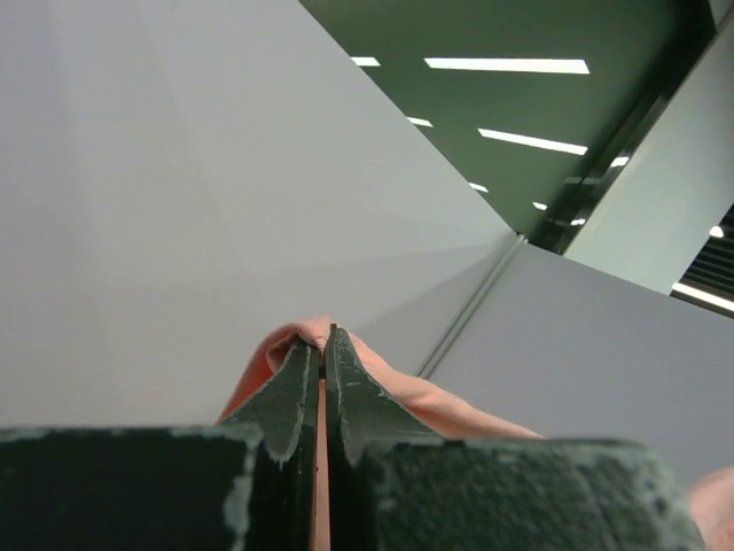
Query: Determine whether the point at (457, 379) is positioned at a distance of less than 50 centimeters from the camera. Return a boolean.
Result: False
